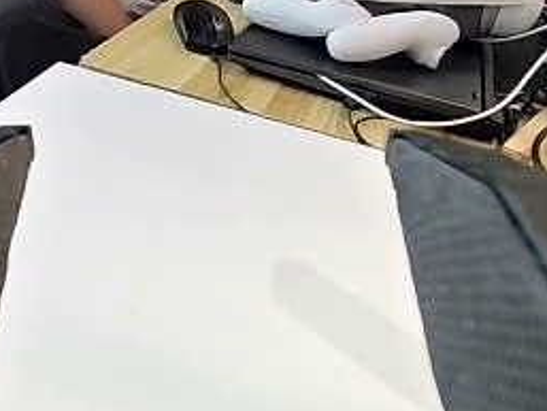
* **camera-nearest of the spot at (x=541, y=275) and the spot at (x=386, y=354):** the spot at (x=541, y=275)
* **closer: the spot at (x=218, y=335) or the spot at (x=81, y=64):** the spot at (x=218, y=335)
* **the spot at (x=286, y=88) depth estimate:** 643 millimetres
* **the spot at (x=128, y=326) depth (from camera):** 346 millimetres
